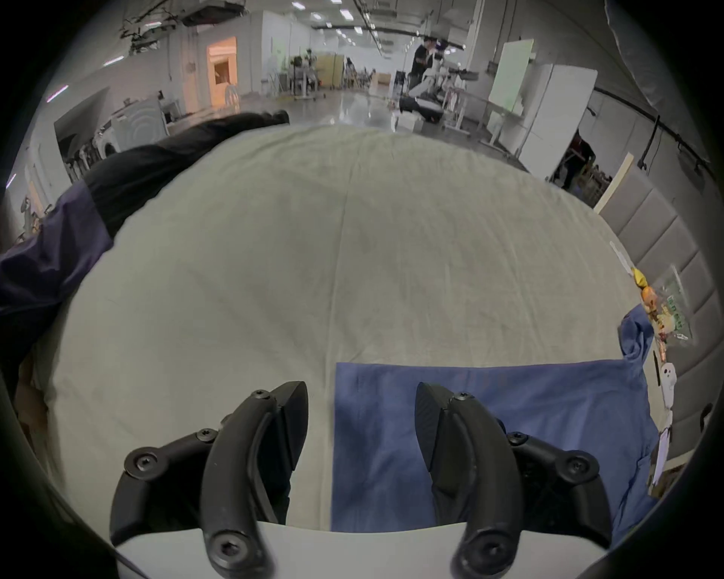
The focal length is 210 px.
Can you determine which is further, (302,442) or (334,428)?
(334,428)

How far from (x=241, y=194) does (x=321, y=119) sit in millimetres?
2977

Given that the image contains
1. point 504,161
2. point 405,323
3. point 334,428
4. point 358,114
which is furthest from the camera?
point 358,114

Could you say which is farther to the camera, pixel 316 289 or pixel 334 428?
pixel 316 289

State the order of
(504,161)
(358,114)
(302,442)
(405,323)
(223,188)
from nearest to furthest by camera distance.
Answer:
(302,442) → (405,323) → (223,188) → (504,161) → (358,114)

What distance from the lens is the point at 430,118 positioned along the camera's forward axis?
8.347 ft

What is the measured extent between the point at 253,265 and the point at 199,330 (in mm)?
79

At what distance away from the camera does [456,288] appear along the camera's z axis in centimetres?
19.7

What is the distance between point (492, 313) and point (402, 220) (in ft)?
0.483

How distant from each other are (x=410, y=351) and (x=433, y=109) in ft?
12.401

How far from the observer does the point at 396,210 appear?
0.259m

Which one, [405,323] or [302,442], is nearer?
[302,442]

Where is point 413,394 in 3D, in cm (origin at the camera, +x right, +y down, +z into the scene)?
(3.5, 7.2, 13.5)

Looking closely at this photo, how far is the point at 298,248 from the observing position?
0.205m

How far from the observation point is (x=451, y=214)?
271 mm

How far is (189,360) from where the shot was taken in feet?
0.427

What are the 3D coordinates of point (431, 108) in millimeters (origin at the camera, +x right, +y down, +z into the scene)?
(1062, -2789, 2402)

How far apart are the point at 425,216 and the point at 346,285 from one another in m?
0.150

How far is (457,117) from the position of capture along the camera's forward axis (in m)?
2.650

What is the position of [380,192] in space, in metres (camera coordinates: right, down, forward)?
(0.026, -0.139, 0.282)

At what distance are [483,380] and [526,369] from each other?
5.4 centimetres

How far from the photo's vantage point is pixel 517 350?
16.4 cm

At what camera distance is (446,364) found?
15.4 centimetres
